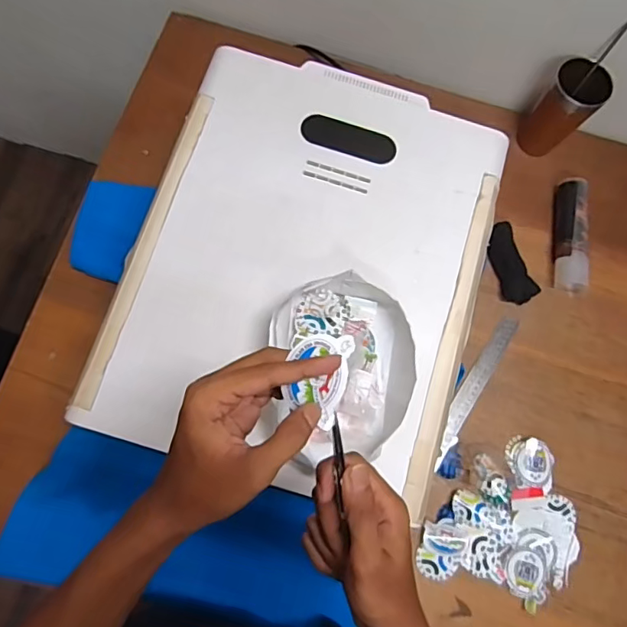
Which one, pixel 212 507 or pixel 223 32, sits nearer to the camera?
pixel 212 507

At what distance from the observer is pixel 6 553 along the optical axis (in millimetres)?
603

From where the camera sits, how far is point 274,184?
23.83 inches

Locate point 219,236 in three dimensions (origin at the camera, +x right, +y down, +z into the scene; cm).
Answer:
(-10.8, -8.8, 57.5)

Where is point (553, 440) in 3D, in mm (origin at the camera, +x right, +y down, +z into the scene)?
(357, 189, 742)

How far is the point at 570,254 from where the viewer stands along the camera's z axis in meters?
0.770

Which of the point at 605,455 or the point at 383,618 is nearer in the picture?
the point at 383,618

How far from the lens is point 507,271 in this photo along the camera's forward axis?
0.778m

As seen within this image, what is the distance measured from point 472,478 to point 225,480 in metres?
0.478

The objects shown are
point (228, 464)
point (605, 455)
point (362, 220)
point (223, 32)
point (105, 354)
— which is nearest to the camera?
point (228, 464)

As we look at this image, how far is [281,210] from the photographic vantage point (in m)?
0.597

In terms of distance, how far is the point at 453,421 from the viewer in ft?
2.378

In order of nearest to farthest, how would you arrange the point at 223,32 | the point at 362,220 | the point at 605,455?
the point at 362,220, the point at 605,455, the point at 223,32

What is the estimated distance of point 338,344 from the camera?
1.116 ft

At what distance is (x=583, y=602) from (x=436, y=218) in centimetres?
56.0

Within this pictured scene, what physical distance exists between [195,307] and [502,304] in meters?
0.475

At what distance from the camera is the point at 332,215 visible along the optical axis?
60.5 centimetres

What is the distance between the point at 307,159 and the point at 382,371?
27.7cm

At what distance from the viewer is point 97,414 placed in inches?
20.87

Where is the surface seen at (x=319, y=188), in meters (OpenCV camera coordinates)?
(0.008, -0.153, 0.613)

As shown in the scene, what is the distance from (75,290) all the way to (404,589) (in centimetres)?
60.0

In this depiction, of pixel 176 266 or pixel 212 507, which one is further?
pixel 176 266

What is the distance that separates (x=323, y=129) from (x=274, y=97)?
76 mm
